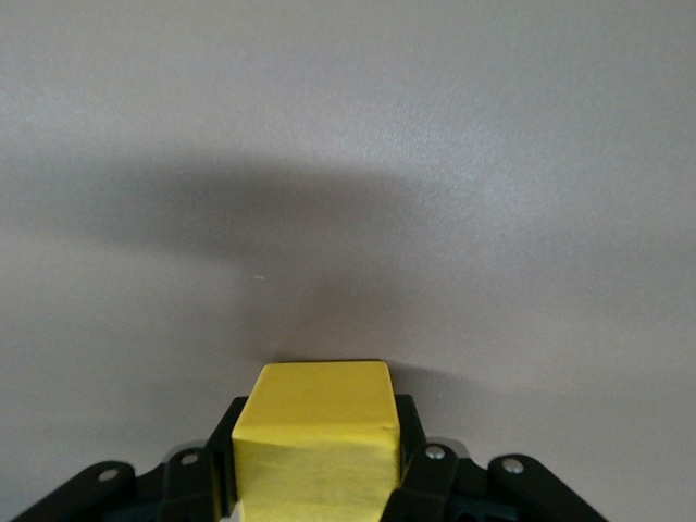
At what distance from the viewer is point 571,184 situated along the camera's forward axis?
0.150m

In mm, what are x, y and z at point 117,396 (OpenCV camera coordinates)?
(-91, 53, 164)

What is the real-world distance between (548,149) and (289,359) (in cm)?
12.2

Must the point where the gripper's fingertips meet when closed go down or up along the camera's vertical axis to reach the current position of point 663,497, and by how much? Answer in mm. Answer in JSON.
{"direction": "down", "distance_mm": 37}

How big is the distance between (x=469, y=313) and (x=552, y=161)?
6.2 cm

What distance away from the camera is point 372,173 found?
0.149 meters

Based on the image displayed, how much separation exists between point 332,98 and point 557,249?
3.84 inches

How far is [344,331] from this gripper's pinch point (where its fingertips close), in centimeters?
3.5

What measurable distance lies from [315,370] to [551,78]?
0.431 ft

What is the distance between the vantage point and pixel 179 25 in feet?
0.460

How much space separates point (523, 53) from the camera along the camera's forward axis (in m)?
0.142

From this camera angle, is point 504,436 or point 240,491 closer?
point 240,491

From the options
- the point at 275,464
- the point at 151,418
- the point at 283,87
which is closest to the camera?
the point at 275,464

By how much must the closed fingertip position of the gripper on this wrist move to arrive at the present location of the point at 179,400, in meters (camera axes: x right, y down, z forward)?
(-0.056, -0.006, 0.000)

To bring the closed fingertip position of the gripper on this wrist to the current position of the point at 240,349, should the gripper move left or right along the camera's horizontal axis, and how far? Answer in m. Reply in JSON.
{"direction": "left", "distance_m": 0.031}

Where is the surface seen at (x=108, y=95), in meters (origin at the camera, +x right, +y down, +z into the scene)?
(-0.084, -0.058, 0.144)

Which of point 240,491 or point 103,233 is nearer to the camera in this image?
point 240,491

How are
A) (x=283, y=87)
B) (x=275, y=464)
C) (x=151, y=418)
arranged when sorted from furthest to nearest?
(x=151, y=418)
(x=283, y=87)
(x=275, y=464)

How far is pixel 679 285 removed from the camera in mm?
156

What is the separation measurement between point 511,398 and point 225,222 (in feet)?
0.421

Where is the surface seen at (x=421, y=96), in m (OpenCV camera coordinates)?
(0.024, -0.057, 0.144)

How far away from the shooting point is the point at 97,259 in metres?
0.154

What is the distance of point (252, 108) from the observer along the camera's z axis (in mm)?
145

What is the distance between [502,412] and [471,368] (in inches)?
0.92

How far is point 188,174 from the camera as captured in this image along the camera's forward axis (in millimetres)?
149

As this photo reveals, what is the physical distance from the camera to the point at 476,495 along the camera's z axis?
0.342ft

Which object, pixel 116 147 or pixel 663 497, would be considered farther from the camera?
pixel 663 497
